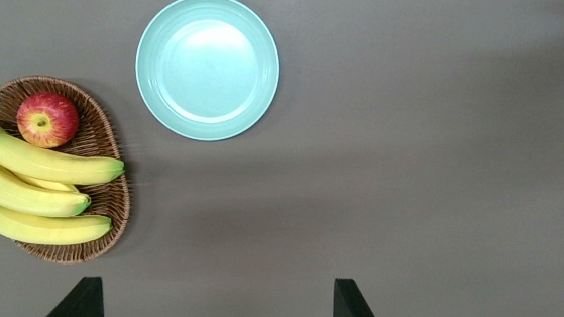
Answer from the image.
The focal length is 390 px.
Query: Seen through the back of a slide of this image, which side holds the red apple, left or right?
Result: right
Query: Which edge of the red apple, right or left as the camera sees it, should a person grab to hold it at the end nearest the gripper?
Result: right
